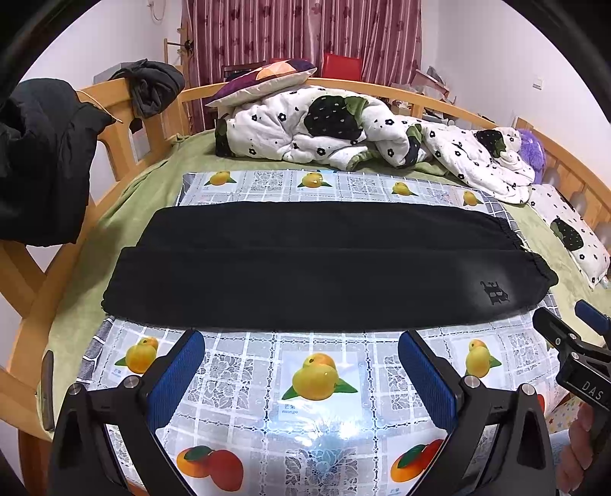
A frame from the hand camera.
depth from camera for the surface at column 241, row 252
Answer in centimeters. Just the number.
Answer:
38.8
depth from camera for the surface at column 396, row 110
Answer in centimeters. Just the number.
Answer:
147.2
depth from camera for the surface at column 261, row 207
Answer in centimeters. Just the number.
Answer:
48.2
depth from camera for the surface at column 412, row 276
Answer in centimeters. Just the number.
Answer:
35.2
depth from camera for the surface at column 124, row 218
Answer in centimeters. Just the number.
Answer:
47.9
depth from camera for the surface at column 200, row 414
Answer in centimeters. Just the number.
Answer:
21.7
